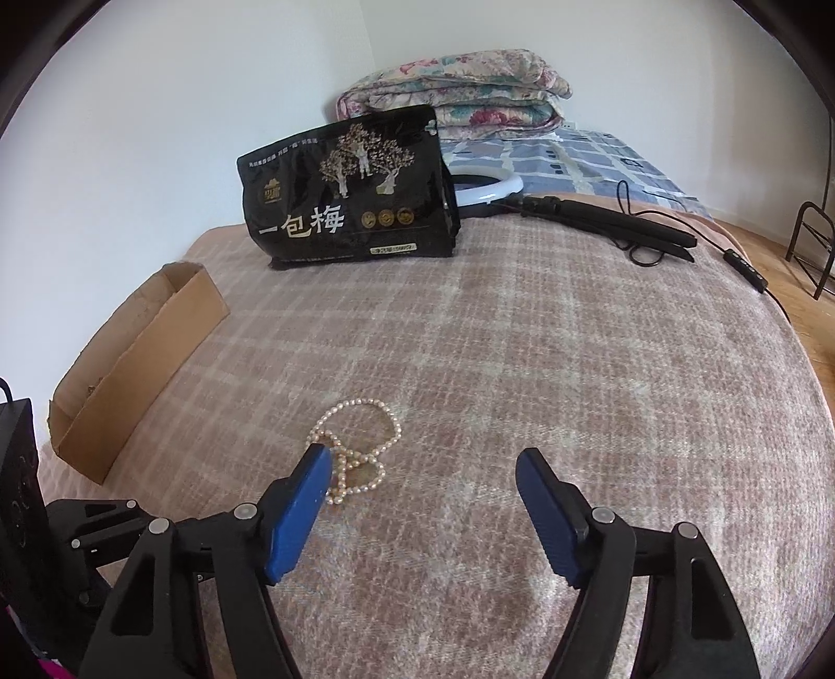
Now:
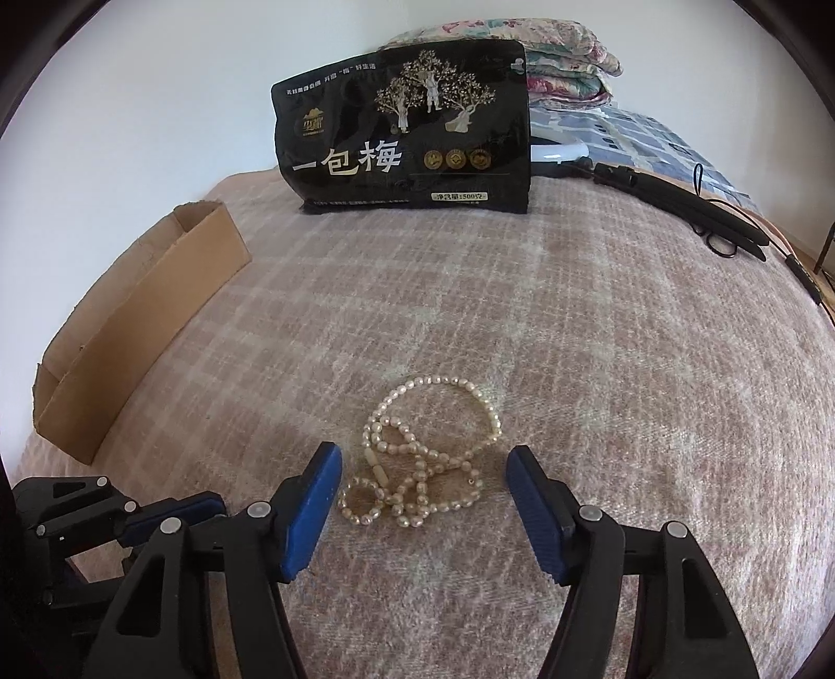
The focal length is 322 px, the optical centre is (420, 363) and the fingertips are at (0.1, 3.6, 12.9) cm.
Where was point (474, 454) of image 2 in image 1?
[380, 452]
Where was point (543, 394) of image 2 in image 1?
[436, 407]
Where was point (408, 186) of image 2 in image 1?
[351, 243]
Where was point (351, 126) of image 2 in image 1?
[302, 193]
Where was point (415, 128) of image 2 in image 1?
[353, 193]
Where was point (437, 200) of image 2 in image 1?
[375, 254]
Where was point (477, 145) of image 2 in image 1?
[402, 204]
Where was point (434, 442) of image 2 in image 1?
[354, 445]
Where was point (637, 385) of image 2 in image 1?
[520, 394]
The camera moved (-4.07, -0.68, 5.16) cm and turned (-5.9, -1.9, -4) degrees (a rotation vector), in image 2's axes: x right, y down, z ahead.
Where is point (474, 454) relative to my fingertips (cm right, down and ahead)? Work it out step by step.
Match in image 1: (380, 452)
Lens distortion: small
Corrected for the turn = (380, 452) rotated by (5.9, 1.9, 4) degrees = (387, 414)
Shift in x = 387 - 474 = -87 px
Pixels from centre = 387 - 420 = -33 px
Depth = (focal length × move right - pixels from centre × move ahead) / shift = (322 × (-4.07) - (-33) × 5.16) / (-87) = (-1310.54 - (-170.28)) / (-87) = -1140.26 / (-87) = 13.1 cm
Right of the camera ≈ 2.3 cm
Down from the camera ≈ 3.9 cm
From the fingertips = (right, down, depth) - fingertips = (2.3, 3.9, 13.1) - (0.1, 3.6, 12.9) = (2.2, 0.3, 0.2) cm
Would closing now pinch that exact spot? maybe
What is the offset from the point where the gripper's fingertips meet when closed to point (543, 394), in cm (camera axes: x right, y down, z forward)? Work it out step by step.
Match in image 1: (436, 407)
Lens distortion: too large to triangulate
Depth ≈ 13.6 cm
Right of the camera ≈ 5.5 cm
Down from the camera ≈ 1.4 cm
From the fingertips = (right, down, depth) - fingertips = (5.5, 1.4, 13.6) - (0.1, 3.6, 12.9) = (5.4, -2.2, 0.7) cm
Would closing now pinch that exact spot? no
